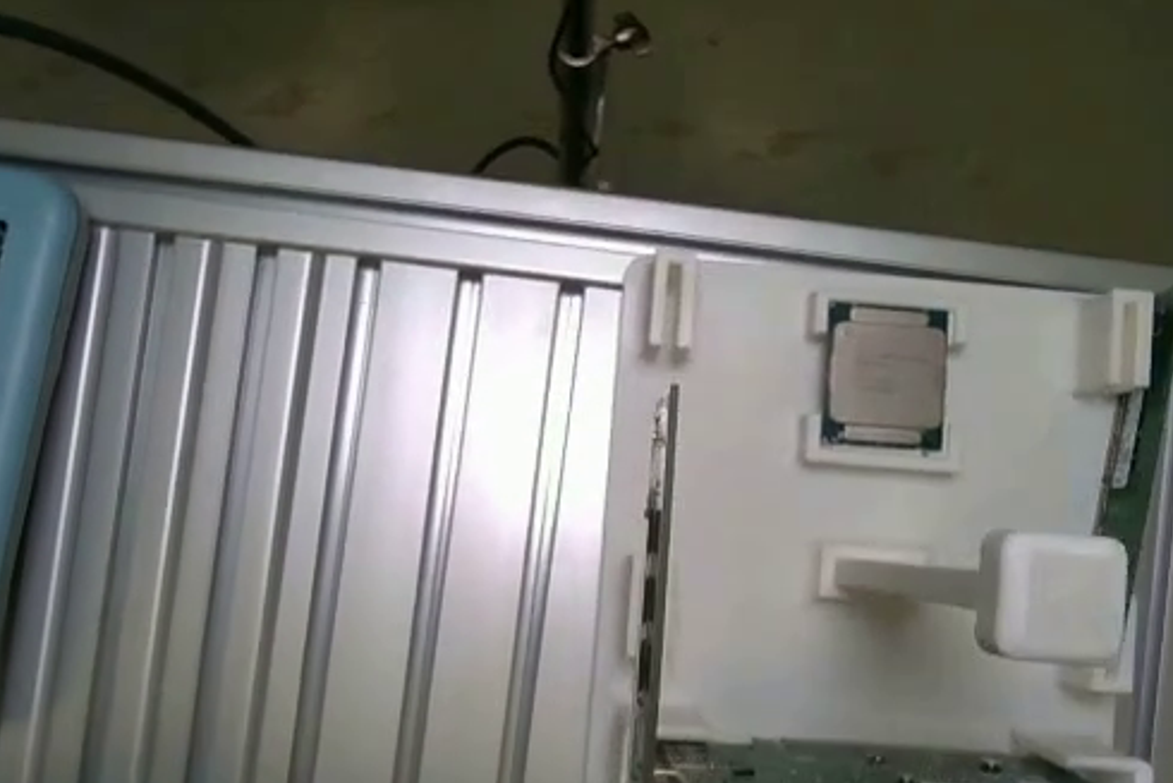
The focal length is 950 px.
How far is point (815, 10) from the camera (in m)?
1.264
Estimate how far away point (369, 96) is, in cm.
124.9
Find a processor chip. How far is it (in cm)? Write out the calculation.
Position in the image: (886, 355)
Opposite edges: (882, 447), (889, 308)
Apparent size = √((889 − 882)² + (447 − 308)²) = 139 px
Physical size ≈ 5.1 cm
Distance from the camera = focal length × physical size ÷ apparent size = 950 × 5.1 ÷ 139 = 34.9 cm
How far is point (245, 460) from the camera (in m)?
0.363
